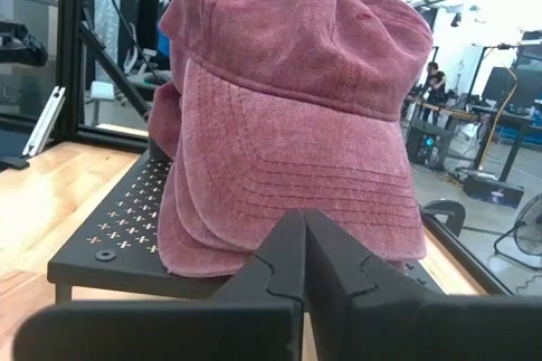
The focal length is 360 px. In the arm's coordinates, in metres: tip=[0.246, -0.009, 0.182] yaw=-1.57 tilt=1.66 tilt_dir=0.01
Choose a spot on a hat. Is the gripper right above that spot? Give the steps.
Hat: at (302, 48)
Where the gripper would land: below the image
Gap right in the image ≈ -0.004 m
Gap up in the image ≈ 0.099 m
Image right, in the arm's axes = (cos(yaw), sin(yaw)) = (cos(-1.57), sin(-1.57)) = (0.001, -1.000)
Image up, in the arm's axes = (-sin(yaw), cos(yaw)) = (1.000, 0.001)
Move = gap right · image right + gap up · image up = -0.004 · (0.001, -1.000) + 0.099 · (1.000, 0.001) = (0.099, 0.004) m
New position = tip + move = (0.246, -0.009) + (0.099, 0.004) = (0.345, -0.005) m
Length of the move = √(0.099² + 0.004²) = 0.099 m
Lined up (within 0.02 m)? 0.099 ≥ 0.02, so no
